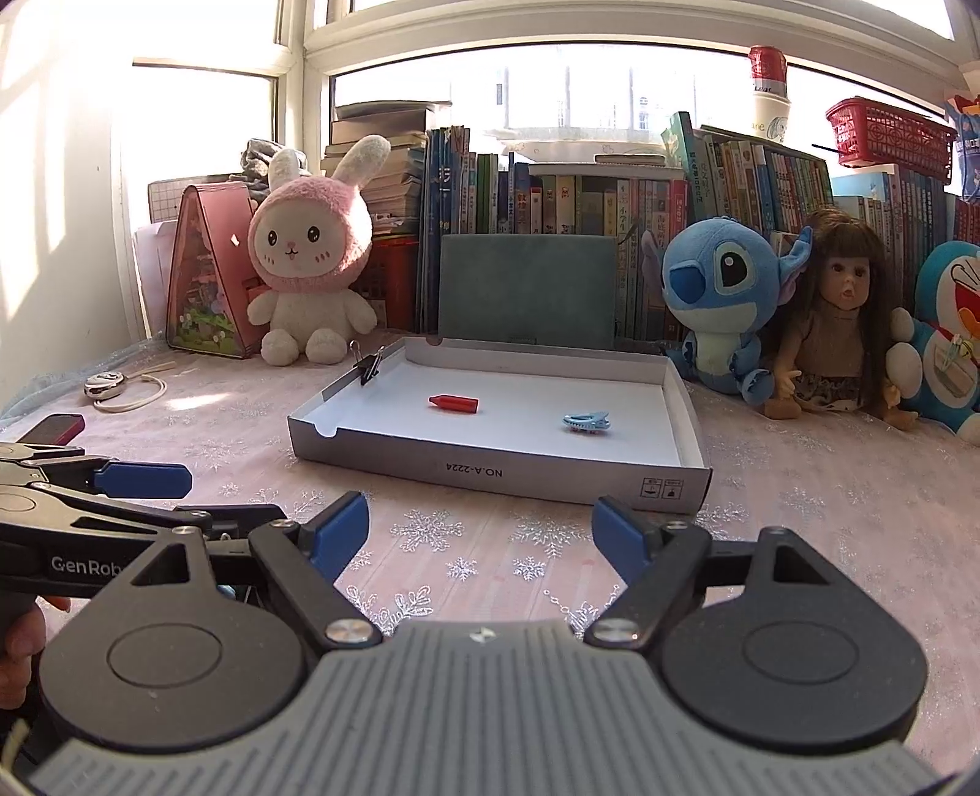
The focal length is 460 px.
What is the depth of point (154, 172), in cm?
54.5
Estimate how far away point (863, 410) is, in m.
0.388
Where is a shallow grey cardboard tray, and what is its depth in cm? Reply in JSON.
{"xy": [490, 469], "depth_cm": 29.0}
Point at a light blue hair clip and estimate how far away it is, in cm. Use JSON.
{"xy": [587, 421], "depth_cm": 36.7}
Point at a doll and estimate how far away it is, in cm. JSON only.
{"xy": [840, 319], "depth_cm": 38.5}
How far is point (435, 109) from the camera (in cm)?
56.5
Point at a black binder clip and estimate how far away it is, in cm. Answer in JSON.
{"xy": [367, 366], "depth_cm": 43.4}
